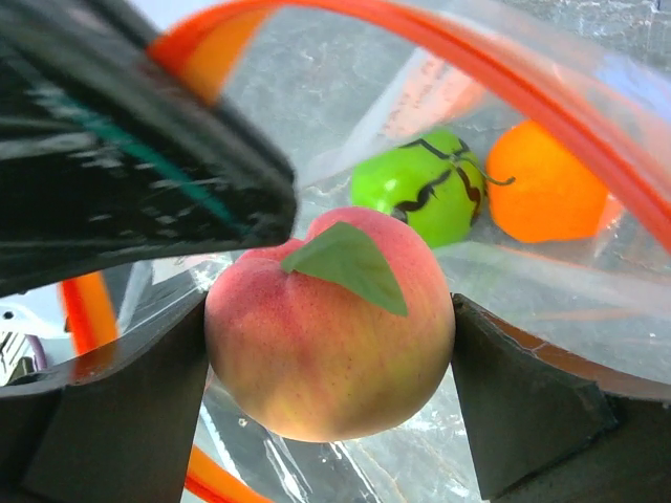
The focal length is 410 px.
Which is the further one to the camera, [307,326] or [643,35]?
[643,35]

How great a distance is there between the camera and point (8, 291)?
0.061 metres

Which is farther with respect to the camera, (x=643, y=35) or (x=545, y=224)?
(x=643, y=35)

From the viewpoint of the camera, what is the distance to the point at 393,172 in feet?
0.752

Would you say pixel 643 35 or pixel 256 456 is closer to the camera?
pixel 643 35

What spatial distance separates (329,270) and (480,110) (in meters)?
0.264

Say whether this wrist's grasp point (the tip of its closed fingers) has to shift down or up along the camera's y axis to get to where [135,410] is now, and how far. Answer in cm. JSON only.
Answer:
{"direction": "down", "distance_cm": 1.7}

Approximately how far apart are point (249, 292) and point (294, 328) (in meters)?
0.017

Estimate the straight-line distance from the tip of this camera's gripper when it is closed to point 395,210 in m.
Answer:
0.095

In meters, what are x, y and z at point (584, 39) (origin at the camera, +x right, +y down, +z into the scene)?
(0.172, -0.147, 0.279)

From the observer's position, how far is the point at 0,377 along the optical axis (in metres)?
0.476

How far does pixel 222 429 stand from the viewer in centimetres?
40.8

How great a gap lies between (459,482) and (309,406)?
0.235m

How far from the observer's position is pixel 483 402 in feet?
0.362

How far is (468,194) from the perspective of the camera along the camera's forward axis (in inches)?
9.14

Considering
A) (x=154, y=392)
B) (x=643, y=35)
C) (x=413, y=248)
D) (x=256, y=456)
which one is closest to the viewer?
(x=154, y=392)

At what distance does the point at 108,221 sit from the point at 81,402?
0.032 m

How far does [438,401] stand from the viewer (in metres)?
0.299

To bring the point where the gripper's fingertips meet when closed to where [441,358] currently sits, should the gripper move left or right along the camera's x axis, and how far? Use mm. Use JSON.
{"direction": "right", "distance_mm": 32}

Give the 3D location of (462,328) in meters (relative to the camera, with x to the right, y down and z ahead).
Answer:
(0.040, 0.024, 0.127)

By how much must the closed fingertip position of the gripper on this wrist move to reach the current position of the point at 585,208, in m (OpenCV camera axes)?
(0.136, -0.041, 0.068)

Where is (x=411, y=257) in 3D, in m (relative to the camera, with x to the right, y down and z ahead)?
(0.022, 0.001, 0.116)

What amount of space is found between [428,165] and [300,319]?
15.2 cm

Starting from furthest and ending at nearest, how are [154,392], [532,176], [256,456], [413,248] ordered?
[256,456] → [532,176] → [413,248] → [154,392]

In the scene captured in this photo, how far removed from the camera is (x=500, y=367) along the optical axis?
99 millimetres

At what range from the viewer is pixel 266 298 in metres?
0.109

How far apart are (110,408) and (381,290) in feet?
0.211
